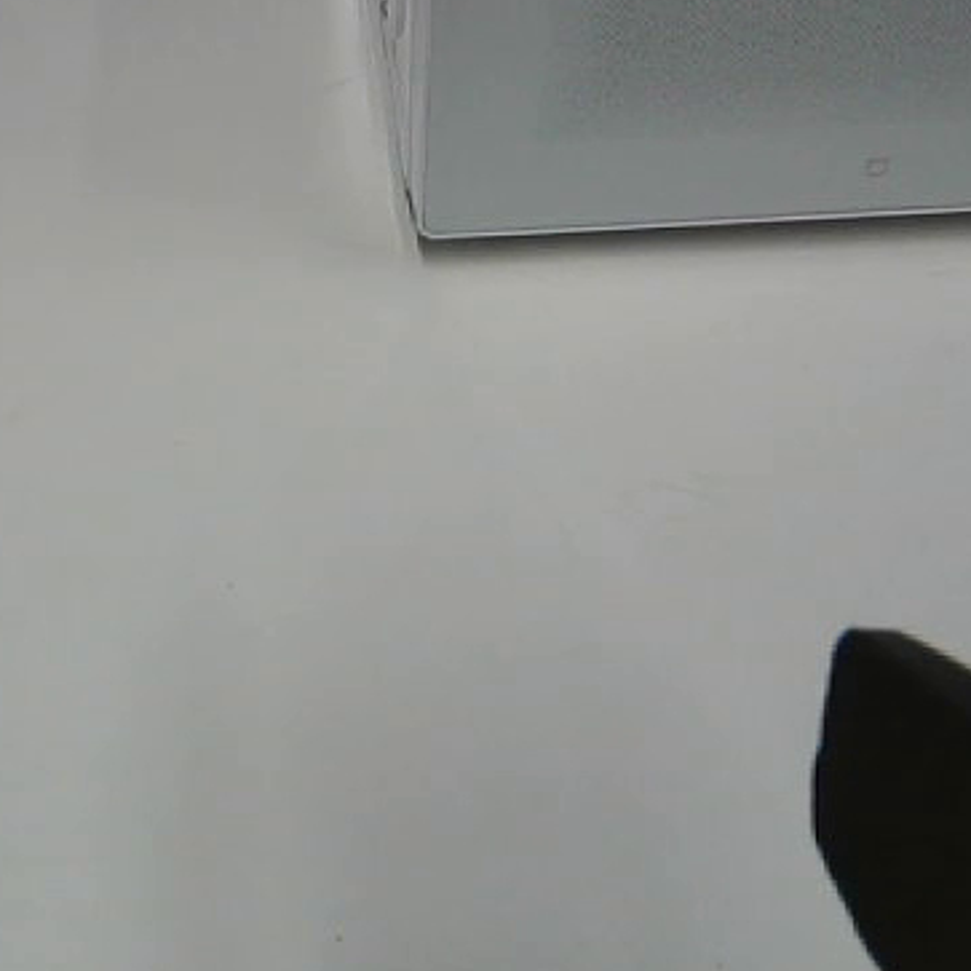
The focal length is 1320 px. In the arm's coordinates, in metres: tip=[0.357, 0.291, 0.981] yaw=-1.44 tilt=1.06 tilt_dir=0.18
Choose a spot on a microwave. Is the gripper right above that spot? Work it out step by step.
Microwave: at (651, 14)
Where the gripper would land: below the picture
Offset right in the picture ≈ 0.109 m
Offset up in the picture ≈ 0.322 m
Picture right, in the arm's axes = (cos(yaw), sin(yaw)) = (cos(-1.44), sin(-1.44)) = (0.130, -0.991)
Picture up, in the arm's axes = (-sin(yaw), cos(yaw)) = (0.991, 0.130)
Move = offset right × picture right + offset up × picture up = 0.109 × (0.130, -0.991) + 0.322 × (0.991, 0.130) = (0.333, -0.066) m
Target = tip + move = (0.357, 0.291) + (0.333, -0.066) = (0.690, 0.225) m
Distance to move = √(0.333² + (-0.066)²) = 0.339 m
Lined up (within 0.02 m)? 0.339 ≥ 0.02, so no
